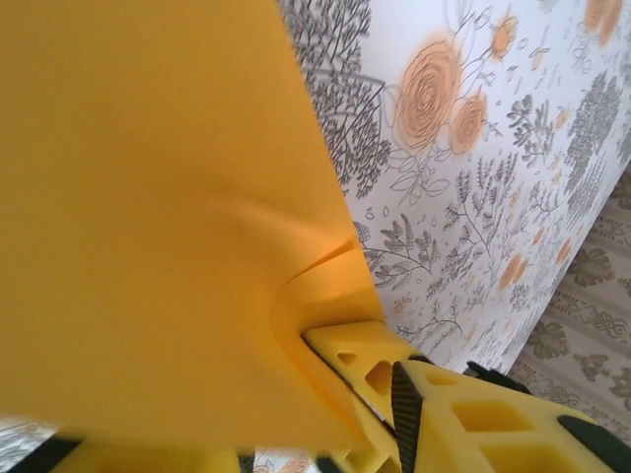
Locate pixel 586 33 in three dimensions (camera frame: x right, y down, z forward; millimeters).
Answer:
(163, -124, 232)

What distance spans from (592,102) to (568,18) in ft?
0.44

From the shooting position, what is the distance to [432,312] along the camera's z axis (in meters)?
0.25

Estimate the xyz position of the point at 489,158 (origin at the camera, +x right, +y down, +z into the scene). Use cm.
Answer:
(9.4, -4.3, 21.0)

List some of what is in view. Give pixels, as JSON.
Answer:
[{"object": "paper", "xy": [149, 197]}]

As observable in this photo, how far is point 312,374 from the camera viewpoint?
0.13 metres

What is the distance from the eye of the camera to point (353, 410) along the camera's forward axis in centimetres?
13.4

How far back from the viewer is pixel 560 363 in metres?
0.63

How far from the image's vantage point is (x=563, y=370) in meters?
0.62

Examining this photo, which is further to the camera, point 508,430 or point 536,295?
point 536,295

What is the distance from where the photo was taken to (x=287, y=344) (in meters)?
0.13

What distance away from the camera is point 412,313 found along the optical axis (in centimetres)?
22.8

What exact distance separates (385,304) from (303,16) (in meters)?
0.14

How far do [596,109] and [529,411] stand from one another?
0.36 meters

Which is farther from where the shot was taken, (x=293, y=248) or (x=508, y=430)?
(x=293, y=248)

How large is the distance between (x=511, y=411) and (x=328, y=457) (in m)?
0.08

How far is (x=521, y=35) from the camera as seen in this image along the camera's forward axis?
0.18 meters

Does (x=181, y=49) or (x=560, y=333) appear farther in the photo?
(x=560, y=333)
